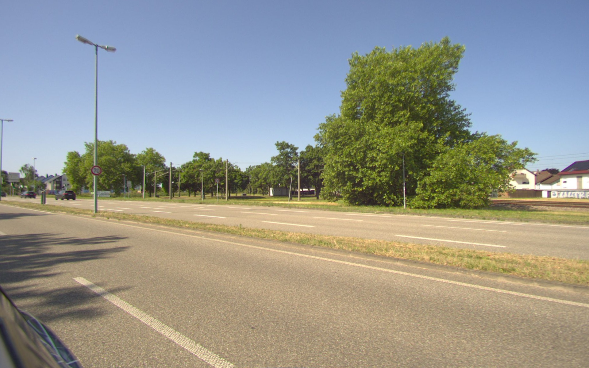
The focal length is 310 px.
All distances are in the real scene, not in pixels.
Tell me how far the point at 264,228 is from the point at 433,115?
2306 centimetres

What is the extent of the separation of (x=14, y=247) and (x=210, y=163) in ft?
211

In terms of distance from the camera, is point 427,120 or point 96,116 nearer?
point 96,116

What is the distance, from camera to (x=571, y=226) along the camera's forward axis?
14069mm

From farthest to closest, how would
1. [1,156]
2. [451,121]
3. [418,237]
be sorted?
[1,156] > [451,121] > [418,237]

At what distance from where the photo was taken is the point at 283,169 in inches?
2609

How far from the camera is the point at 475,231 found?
11740mm

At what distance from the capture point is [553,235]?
10455 mm

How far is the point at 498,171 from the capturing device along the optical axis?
28.5 meters

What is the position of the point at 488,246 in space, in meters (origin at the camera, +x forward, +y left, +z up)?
(8.49, -5.51, -1.70)

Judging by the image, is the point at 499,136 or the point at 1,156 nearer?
the point at 499,136

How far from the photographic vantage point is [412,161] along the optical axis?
83.3ft

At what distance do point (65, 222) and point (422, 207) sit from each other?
23327 mm

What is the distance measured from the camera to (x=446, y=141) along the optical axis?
2983cm

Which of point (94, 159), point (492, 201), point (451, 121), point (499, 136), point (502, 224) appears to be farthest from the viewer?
point (94, 159)

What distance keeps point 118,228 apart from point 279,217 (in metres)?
9.26

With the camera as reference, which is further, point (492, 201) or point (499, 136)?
point (499, 136)

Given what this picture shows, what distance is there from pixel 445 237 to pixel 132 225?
12086 mm

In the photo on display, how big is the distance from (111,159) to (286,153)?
159 feet

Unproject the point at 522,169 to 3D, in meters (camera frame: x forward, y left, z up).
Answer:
(28.35, -21.56, 1.22)

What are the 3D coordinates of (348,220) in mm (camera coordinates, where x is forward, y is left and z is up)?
(16438, -3155, -1972)

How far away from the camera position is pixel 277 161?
62039mm

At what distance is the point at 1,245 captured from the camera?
8409 mm
